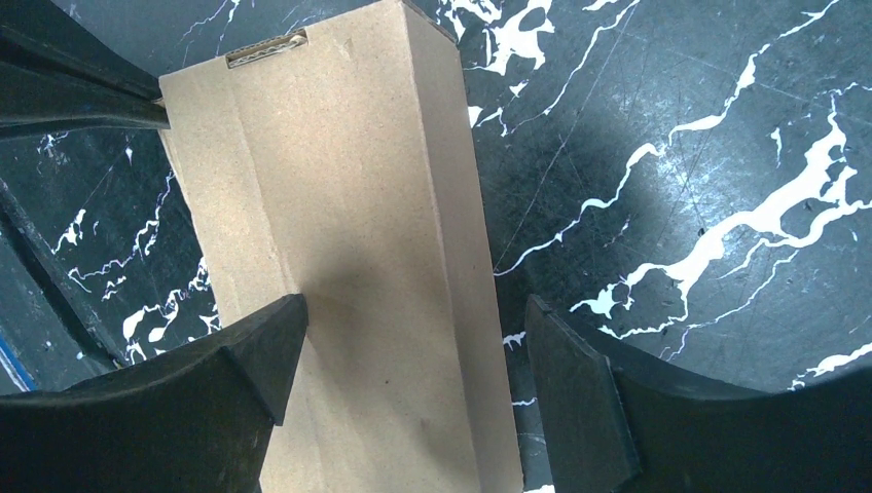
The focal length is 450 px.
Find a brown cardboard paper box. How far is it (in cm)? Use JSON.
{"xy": [319, 139], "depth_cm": 13.1}
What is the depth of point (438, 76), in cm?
13.8
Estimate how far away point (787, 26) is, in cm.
12.9
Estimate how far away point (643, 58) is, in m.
0.143
